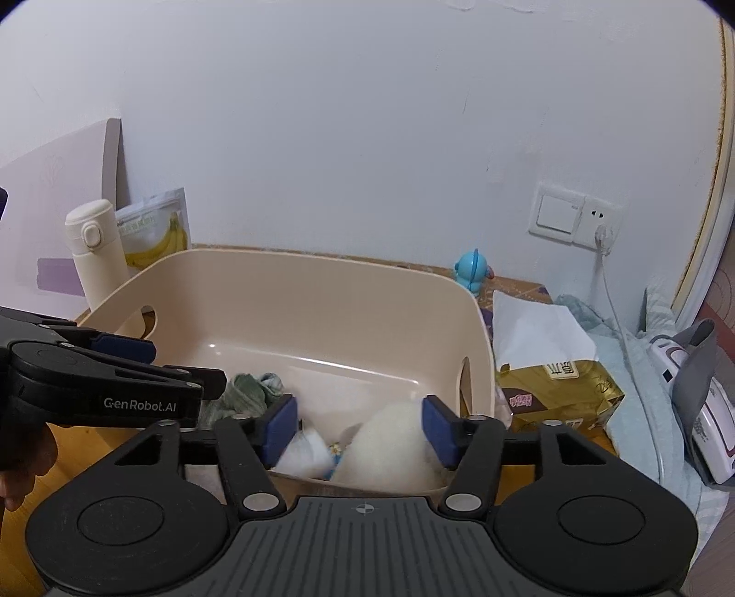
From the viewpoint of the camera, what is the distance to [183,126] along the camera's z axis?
0.484 meters

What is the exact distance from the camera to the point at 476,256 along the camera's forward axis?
1.503 feet

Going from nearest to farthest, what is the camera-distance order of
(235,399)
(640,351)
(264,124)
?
(235,399), (640,351), (264,124)

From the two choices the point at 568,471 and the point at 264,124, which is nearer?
the point at 568,471

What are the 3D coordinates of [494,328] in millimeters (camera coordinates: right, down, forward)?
(114, 5, 284)

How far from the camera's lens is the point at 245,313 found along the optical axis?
0.343 m

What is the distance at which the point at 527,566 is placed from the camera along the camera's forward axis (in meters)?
0.038

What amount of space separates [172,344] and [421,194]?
1.359ft

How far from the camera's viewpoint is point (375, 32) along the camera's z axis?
0.370 meters

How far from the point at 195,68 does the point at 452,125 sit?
17.68 inches

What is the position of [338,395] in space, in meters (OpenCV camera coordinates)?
(-0.023, 0.069, 0.323)

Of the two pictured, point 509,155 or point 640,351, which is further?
point 509,155

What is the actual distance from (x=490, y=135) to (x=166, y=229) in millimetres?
487

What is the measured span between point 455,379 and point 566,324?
0.150m

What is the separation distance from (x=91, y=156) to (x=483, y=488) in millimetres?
795

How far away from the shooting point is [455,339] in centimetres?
28.1

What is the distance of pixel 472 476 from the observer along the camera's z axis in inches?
2.61

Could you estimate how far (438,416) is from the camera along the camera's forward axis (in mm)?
113

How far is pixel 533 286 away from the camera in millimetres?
537

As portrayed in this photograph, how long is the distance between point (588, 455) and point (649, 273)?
670 mm

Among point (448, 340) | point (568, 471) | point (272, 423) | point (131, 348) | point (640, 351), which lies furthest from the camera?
point (640, 351)

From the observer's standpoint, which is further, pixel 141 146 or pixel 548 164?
pixel 141 146

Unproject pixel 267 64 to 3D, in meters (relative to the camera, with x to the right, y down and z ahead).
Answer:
(-0.152, -0.409, 0.414)
